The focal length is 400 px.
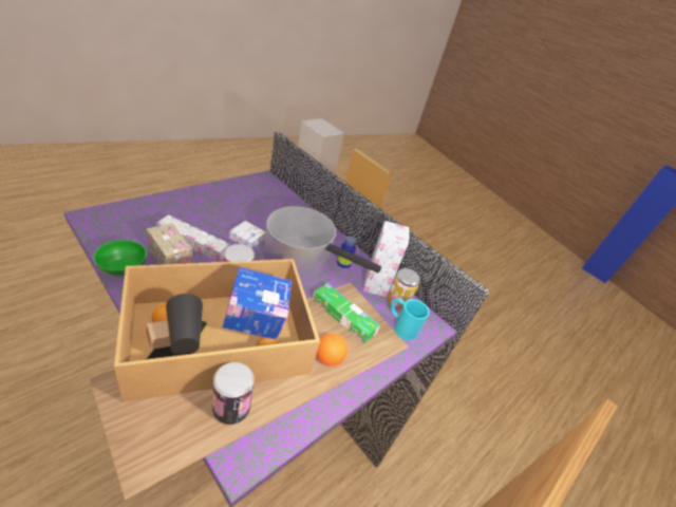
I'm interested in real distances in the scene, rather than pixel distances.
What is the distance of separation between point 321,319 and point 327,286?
0.310 ft

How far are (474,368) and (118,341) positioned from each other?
1.941m

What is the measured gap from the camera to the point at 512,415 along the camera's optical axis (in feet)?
6.656

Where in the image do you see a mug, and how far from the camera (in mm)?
[408,322], 1010 mm

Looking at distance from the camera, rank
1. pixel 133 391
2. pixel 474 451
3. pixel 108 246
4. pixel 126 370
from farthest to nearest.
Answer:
pixel 474 451 > pixel 108 246 > pixel 133 391 > pixel 126 370

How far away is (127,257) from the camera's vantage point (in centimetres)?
105.7

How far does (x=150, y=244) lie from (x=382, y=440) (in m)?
1.150

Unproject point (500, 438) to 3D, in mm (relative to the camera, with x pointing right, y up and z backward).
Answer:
(779, -891, -1913)

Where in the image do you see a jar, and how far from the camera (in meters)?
(404, 286), 1.074 meters

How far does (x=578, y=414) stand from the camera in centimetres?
212.0

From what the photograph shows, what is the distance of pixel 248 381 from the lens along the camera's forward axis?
29.20 inches

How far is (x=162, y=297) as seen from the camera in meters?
0.962

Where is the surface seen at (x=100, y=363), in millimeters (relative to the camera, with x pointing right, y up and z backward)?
(-1061, -494, -1782)

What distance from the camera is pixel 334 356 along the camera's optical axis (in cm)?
89.5

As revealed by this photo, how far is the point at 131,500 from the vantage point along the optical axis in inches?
55.94

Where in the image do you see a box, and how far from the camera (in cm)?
[247,235], 119.9 cm

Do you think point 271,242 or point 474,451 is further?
point 474,451

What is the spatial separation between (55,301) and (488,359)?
2316 millimetres

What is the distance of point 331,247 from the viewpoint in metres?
1.097

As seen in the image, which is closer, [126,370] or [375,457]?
[126,370]
